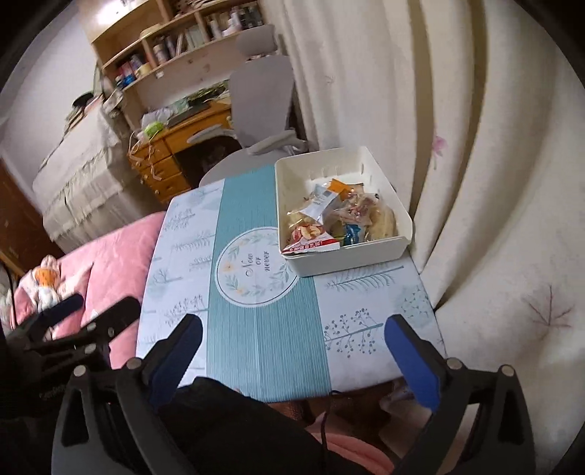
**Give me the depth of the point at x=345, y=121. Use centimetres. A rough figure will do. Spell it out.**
sixty centimetres

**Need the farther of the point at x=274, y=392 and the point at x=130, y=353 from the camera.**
the point at x=130, y=353

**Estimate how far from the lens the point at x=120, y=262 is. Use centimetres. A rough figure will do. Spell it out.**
seventy-nine centimetres

